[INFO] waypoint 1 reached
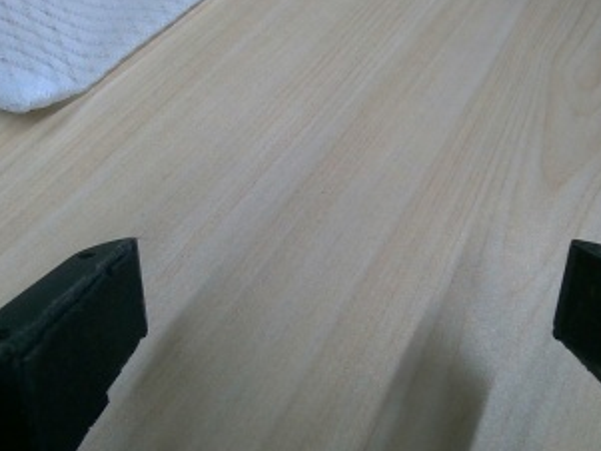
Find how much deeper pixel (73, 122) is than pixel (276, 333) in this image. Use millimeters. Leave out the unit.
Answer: 23
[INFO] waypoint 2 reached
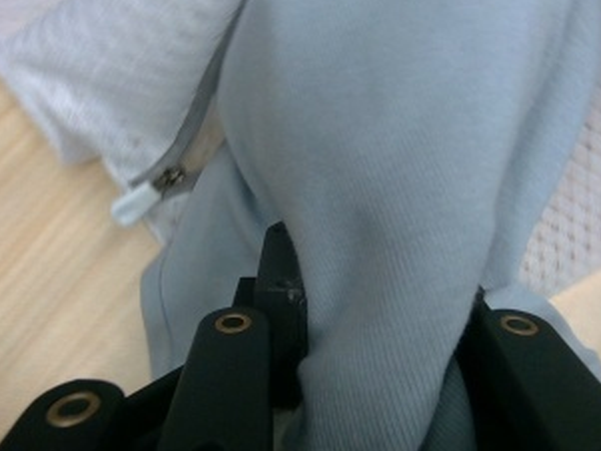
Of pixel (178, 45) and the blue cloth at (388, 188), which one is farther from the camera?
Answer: pixel (178, 45)
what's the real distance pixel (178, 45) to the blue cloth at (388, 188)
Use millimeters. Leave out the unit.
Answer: 118
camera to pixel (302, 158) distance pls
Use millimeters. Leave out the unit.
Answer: 83
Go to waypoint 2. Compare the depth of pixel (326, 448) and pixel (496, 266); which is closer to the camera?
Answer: pixel (326, 448)
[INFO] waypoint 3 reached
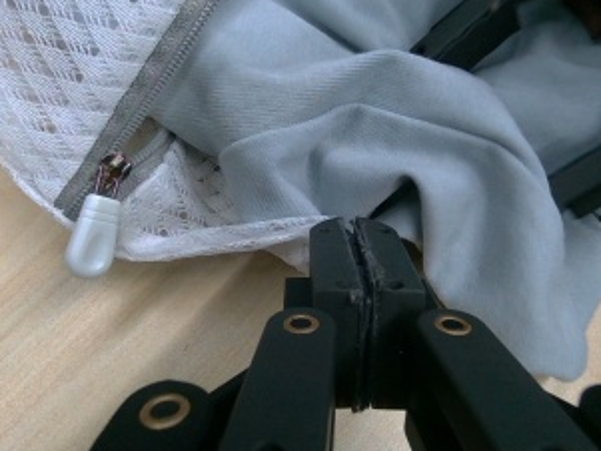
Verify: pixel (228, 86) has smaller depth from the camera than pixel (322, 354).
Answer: no
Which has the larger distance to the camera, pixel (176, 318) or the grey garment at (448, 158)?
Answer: pixel (176, 318)
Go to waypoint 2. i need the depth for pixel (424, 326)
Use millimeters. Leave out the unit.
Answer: 69
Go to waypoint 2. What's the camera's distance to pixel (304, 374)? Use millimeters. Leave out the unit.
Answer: 77
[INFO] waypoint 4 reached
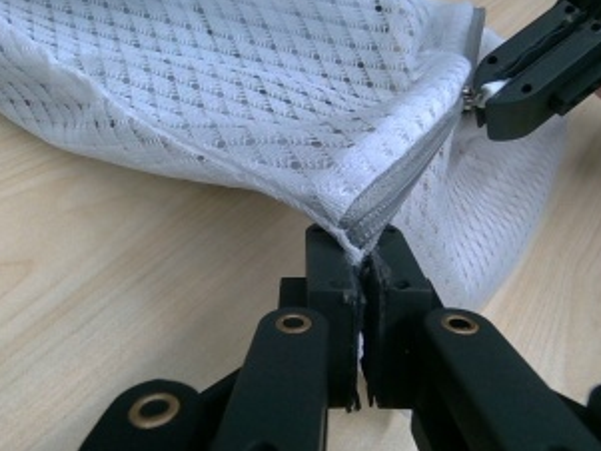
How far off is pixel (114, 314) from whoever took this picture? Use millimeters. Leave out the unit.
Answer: 138
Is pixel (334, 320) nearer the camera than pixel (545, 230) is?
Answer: yes
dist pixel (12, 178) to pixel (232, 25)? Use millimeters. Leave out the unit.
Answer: 101
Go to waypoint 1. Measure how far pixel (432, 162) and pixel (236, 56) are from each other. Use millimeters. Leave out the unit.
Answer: 77
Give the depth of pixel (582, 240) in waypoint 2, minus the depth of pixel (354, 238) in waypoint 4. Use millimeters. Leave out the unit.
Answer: 63
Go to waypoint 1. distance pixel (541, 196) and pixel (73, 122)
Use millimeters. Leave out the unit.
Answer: 150
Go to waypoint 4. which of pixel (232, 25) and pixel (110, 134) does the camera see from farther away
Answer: pixel (232, 25)
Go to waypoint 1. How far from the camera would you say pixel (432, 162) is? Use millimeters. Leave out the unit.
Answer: 140
